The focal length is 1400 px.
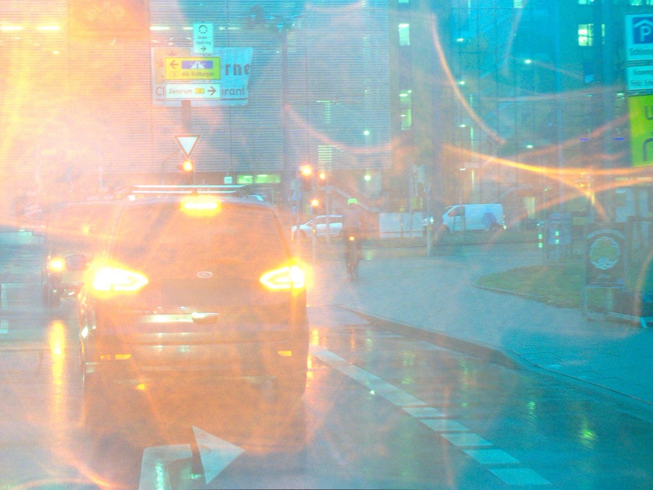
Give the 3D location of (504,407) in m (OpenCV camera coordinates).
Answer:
(2.17, 1.97, 17.17)

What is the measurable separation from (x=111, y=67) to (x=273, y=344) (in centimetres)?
3039

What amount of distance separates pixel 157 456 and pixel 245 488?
0.71 meters

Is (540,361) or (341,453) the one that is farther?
(540,361)

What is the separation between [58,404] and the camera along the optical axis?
10.5 meters

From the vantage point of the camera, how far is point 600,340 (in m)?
17.1

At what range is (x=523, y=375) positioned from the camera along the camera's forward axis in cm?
1721

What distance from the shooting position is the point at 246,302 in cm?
1063

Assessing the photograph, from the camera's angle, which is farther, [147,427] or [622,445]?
[622,445]

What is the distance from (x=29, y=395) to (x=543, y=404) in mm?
8433

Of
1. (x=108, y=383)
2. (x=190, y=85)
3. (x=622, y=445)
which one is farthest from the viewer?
(x=190, y=85)

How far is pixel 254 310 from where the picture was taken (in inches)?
418

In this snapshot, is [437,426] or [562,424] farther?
[562,424]

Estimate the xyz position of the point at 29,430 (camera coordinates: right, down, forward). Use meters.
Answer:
(-2.20, 1.36, 10.33)

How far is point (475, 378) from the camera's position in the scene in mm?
17336

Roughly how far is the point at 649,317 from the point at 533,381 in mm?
1589

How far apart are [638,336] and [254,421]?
7779 millimetres

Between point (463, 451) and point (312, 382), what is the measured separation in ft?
5.42

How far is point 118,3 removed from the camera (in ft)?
130

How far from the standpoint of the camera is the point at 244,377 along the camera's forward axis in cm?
1058

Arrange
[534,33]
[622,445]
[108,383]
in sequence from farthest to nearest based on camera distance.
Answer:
1. [622,445]
2. [534,33]
3. [108,383]

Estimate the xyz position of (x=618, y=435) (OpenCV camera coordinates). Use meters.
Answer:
(3.53, 2.29, 16.96)

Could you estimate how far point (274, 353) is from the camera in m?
10.6
